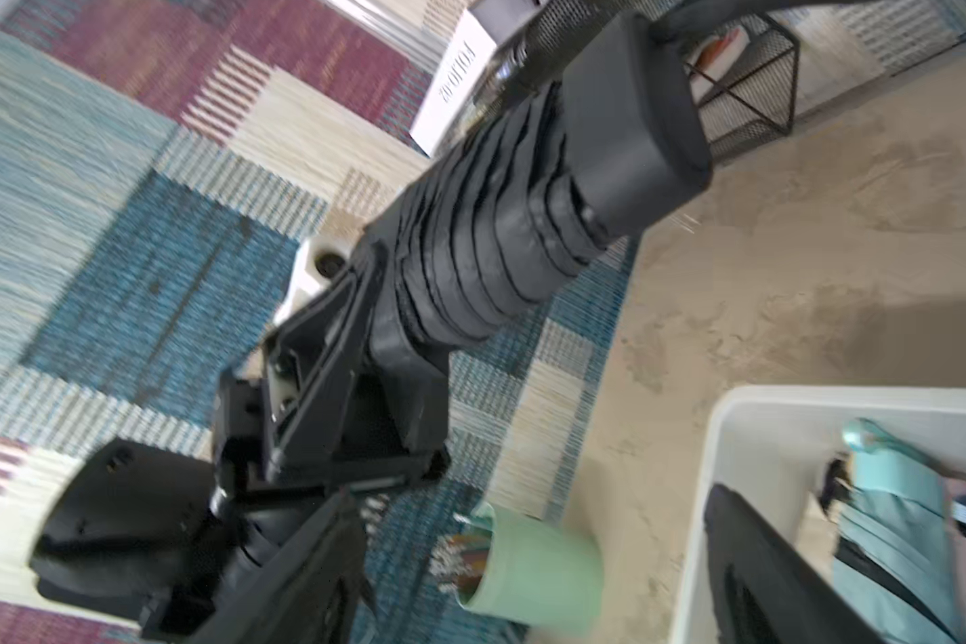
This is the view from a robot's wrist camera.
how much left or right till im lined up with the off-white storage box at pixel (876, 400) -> Right by 19 cm
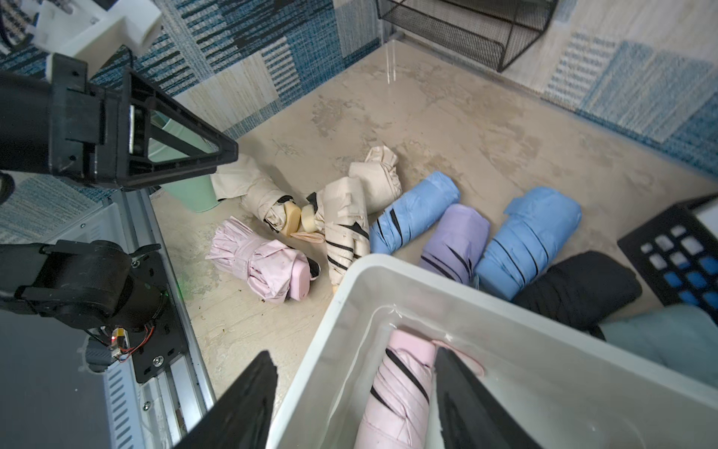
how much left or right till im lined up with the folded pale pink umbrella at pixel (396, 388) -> Right by 4 cm
